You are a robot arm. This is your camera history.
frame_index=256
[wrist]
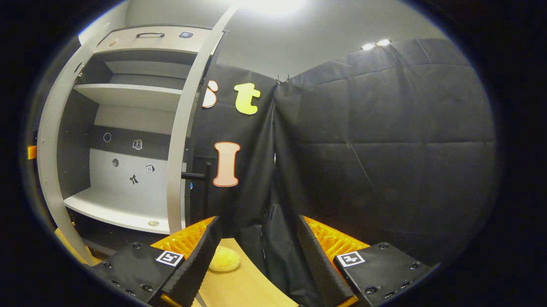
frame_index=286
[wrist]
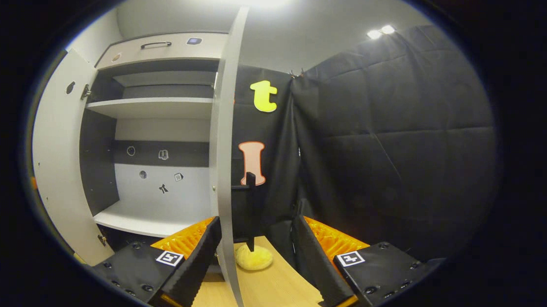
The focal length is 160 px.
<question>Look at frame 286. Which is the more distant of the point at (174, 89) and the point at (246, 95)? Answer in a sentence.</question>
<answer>The point at (246, 95) is further away.</answer>
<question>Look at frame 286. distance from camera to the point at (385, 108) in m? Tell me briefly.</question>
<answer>Roughly 0.519 m from the viewpoint.</answer>
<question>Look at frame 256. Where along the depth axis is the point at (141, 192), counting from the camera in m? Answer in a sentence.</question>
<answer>It's about 0.476 m away.</answer>
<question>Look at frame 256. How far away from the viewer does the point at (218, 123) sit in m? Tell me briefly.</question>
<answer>Roughly 0.912 m.</answer>
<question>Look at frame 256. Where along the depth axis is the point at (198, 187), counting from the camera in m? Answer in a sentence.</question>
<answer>I'd say 0.828 m.</answer>
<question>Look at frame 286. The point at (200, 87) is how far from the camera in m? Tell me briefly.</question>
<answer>Looks like 0.589 m.</answer>
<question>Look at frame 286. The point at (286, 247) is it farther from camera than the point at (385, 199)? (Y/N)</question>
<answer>Y</answer>
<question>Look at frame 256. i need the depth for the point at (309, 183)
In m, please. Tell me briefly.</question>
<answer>Roughly 0.829 m from the viewpoint.</answer>
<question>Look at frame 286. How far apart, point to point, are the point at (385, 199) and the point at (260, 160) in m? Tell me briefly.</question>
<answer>Estimated: 0.763 m.</answer>
